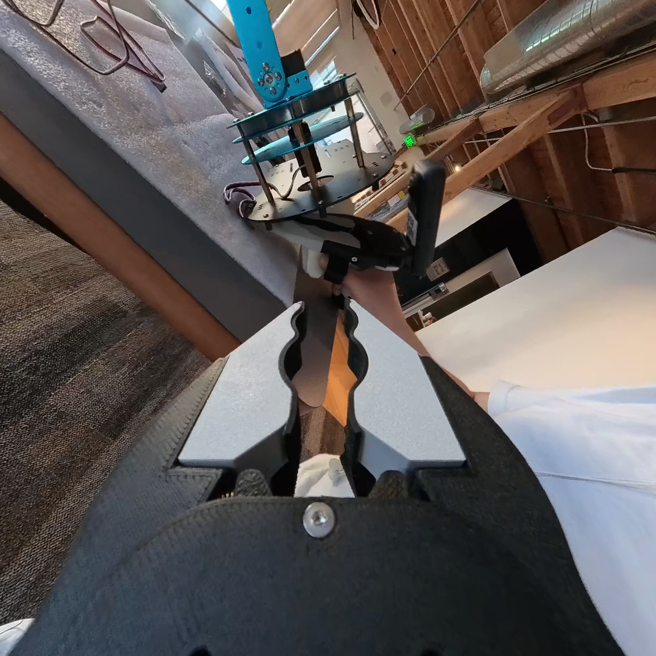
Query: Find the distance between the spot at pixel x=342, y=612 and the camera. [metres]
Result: About 0.040 metres
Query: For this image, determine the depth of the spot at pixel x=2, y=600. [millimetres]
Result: About 658 millimetres
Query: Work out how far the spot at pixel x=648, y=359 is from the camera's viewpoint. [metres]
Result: About 1.859 metres
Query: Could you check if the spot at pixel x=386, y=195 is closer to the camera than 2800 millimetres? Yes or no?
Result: No
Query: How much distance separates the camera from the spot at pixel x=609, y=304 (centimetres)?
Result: About 233.0 centimetres
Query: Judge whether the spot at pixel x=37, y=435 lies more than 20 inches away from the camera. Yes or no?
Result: Yes
